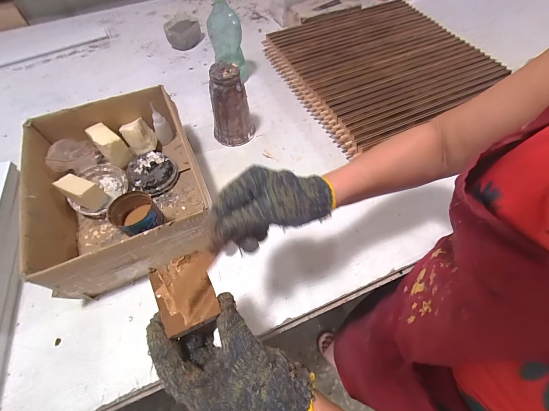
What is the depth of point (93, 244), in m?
0.416
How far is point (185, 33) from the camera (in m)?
0.792
